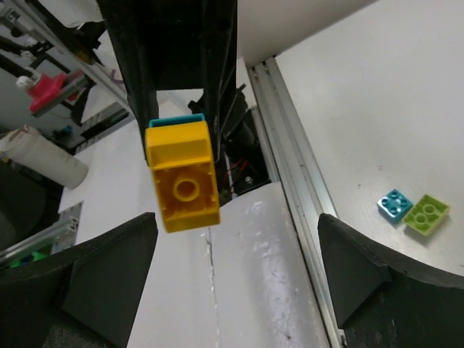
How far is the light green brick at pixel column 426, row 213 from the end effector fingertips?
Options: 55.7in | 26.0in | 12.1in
12.1in
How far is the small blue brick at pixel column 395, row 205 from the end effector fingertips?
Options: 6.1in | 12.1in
12.1in
